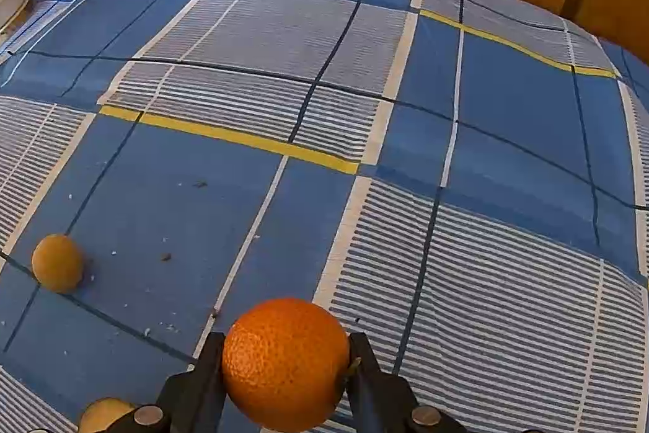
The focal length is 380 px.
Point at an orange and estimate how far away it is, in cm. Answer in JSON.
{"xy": [285, 357], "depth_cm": 9.5}
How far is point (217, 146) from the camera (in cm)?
19.1
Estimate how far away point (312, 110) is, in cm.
19.5
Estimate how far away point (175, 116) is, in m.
0.203
